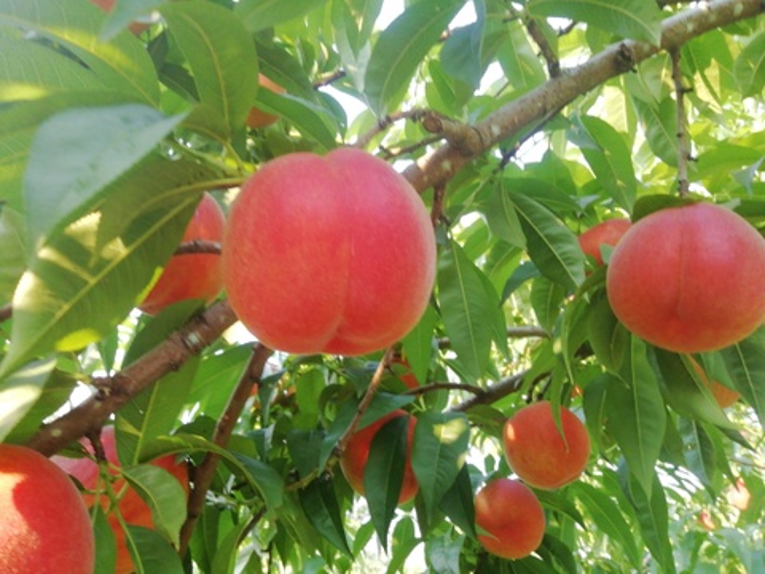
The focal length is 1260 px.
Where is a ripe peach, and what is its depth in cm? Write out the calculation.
Pixel: (329, 254)
Opposite edges: (223, 239), (434, 268)
Size in pixels = sqrt((434 - 223)^2 + (268 - 239)^2) = 213 px
Real size: about 7.8 cm
Distance = focal length * real size / size in pixels = 1260 * 7.8 / 213 = 46.1 cm
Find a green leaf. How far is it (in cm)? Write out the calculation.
Pixel: (85, 161)
Opposite edges: (27, 211), (149, 107)
Size in pixels = sqrt((149 - 27)^2 + (211 - 107)^2) = 160 px
Real size: about 4.7 cm
Distance = focal length * real size / size in pixels = 1260 * 4.7 / 160 = 37.0 cm
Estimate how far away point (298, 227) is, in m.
0.46
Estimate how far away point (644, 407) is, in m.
0.65
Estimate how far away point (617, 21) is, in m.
0.57
